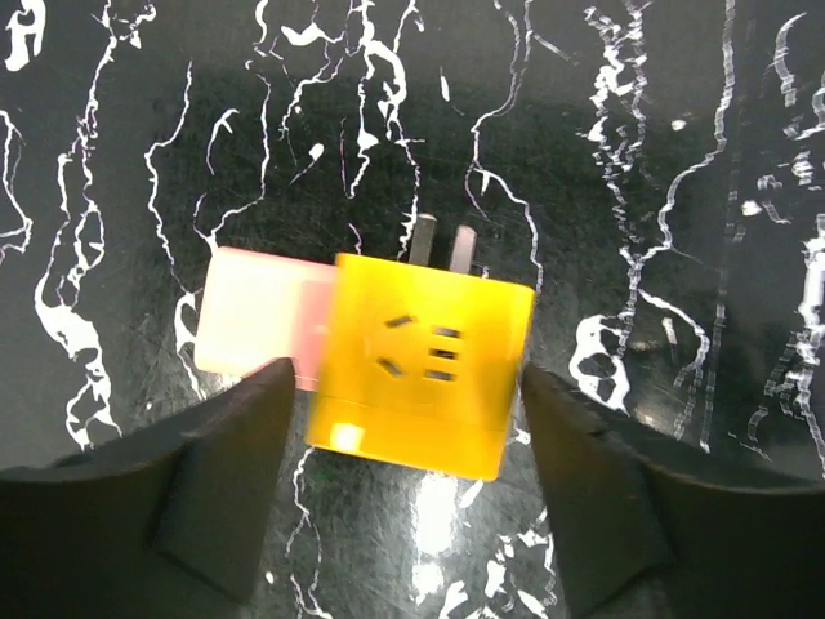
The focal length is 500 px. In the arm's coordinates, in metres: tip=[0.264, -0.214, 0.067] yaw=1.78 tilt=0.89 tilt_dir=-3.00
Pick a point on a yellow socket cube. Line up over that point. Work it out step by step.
Yellow socket cube: at (426, 368)
Going straight down, the gripper lands at: (407, 379)
Offset right in the picture: about 0.005 m
Offset up in the picture: about 0.003 m
Picture right, in the arm's axes = (cos(yaw), sin(yaw)) = (cos(1.78), sin(1.78)) = (-0.208, 0.978)
Picture up, in the arm's axes = (-sin(yaw), cos(yaw)) = (-0.978, -0.208)
Move = offset right * picture right + offset up * picture up = 0.005 * (-0.208, 0.978) + 0.003 * (-0.978, -0.208) = (-0.004, 0.004) m
Target = tip + move = (0.264, -0.214) + (-0.004, 0.004) = (0.260, -0.210) m
Length of the move = sqrt((-0.004)^2 + 0.004^2) = 0.006 m
Lined up before moving (within 0.02 m)? 0.006 < 0.02, so yes
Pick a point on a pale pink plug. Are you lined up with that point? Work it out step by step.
Pale pink plug: at (258, 329)
Going straight down, the gripper lands at: (407, 379)
Offset right in the picture: about -0.046 m
Offset up in the picture: about 0.014 m
Picture right, in the arm's axes = (cos(yaw), sin(yaw)) = (cos(1.78), sin(1.78)) = (-0.208, 0.978)
Picture up, in the arm's axes = (-sin(yaw), cos(yaw)) = (-0.978, -0.208)
Move = offset right * picture right + offset up * picture up = -0.046 * (-0.208, 0.978) + 0.014 * (-0.978, -0.208) = (-0.004, -0.048) m
Target = tip + move = (0.264, -0.214) + (-0.004, -0.048) = (0.260, -0.262) m
Length of the move = sqrt((-0.004)^2 + (-0.048)^2) = 0.048 m
Lined up (within 0.02 m)? 0.048 >= 0.02, so no
